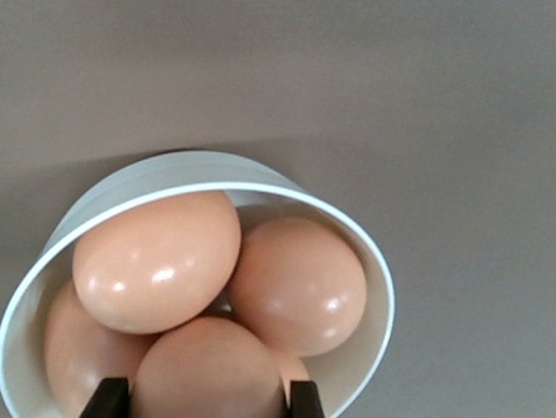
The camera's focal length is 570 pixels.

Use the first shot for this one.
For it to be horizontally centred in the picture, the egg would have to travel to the right.
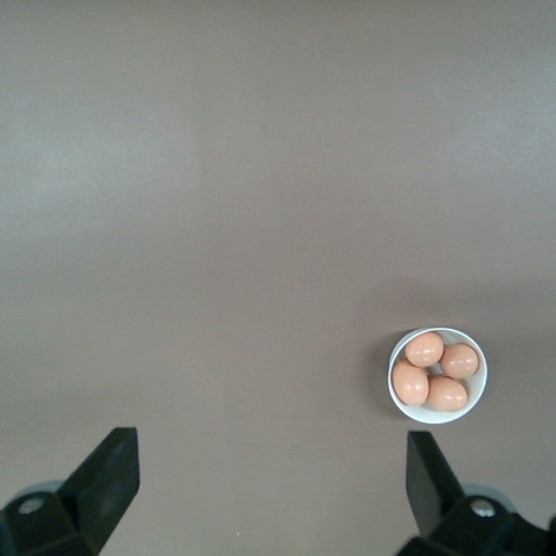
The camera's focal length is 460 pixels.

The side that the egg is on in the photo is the right.
